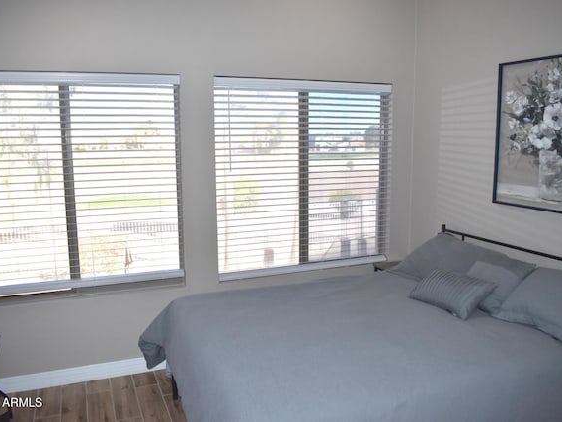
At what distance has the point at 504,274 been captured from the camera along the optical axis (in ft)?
9.63

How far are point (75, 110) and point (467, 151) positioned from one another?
275 centimetres

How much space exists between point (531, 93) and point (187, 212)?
243cm

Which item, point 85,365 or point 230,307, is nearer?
point 230,307

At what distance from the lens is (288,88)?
3818 millimetres

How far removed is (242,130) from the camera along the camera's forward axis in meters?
3.74

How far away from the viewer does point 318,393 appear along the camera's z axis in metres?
2.03

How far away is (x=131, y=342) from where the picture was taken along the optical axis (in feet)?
12.0

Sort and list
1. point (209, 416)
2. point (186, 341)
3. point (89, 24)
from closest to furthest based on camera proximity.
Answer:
point (209, 416) → point (186, 341) → point (89, 24)

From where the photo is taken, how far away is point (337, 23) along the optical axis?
154 inches

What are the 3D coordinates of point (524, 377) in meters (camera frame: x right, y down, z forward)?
(1.11, 0.75, 2.28)

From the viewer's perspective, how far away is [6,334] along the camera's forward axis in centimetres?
338

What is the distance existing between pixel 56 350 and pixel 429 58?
3543 millimetres

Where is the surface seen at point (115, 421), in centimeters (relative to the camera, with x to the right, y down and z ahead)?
(-101, 128, 308)

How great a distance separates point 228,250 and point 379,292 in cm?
120

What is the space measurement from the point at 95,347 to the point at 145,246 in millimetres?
795

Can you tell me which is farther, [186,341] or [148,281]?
[148,281]

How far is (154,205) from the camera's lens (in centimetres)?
359

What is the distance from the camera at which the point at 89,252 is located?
3.49 m

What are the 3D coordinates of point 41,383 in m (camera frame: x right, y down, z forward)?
(-1.64, 1.19, 3.48)

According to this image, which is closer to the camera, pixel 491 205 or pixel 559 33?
pixel 559 33

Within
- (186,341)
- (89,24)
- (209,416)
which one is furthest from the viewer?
(89,24)

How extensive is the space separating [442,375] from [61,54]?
2928 millimetres
